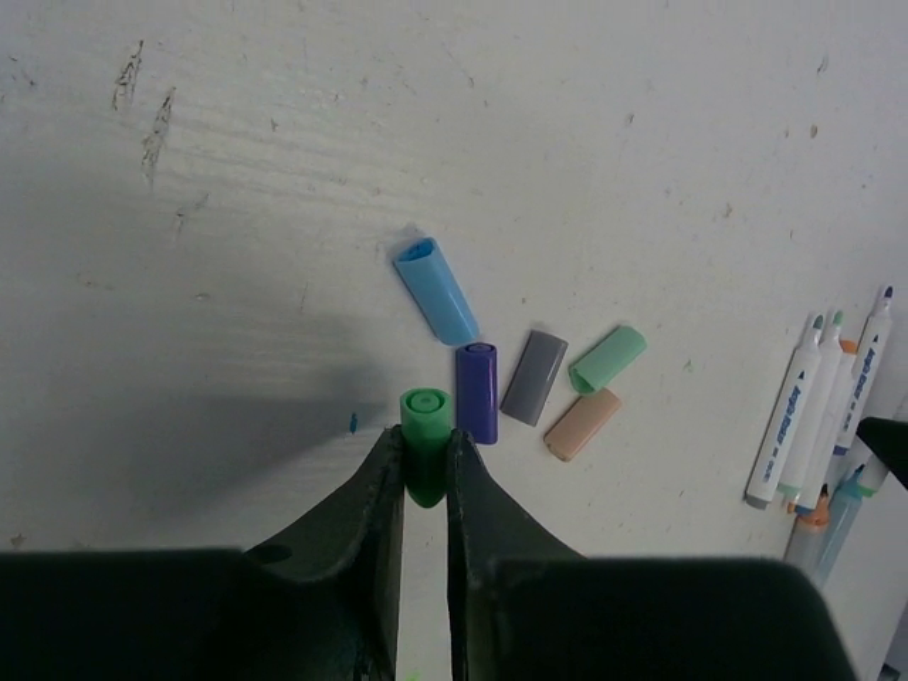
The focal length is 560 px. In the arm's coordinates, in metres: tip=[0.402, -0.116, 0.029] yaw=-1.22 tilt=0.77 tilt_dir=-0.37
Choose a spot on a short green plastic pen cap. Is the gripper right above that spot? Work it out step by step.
Short green plastic pen cap: pixel (423, 420)
Spot straight below the gripper: (398, 411)
Offset right in the picture ≈ -0.009 m, after correcting for the viewing angle (in raw pixels, the point is right of the landing spot)
Offset up in the picture ≈ 0.011 m
Picture right, in the arm's axes = (cos(yaw), sin(yaw)) = (cos(-1.22), sin(-1.22)) = (0.344, -0.939)
Picture up, in the arm's axes = (-sin(yaw), cos(yaw)) = (0.939, 0.344)
Move = offset right × picture right + offset up × picture up = -0.009 × (0.344, -0.939) + 0.011 × (0.939, 0.344) = (0.007, 0.012) m
Goal = tip + move = (0.402, -0.116) + (0.007, 0.012) = (0.409, -0.104) m
Length of the move = √(0.007² + 0.012²) = 0.014 m
Lined up (within 0.02 m)? 0.014 < 0.02, so yes
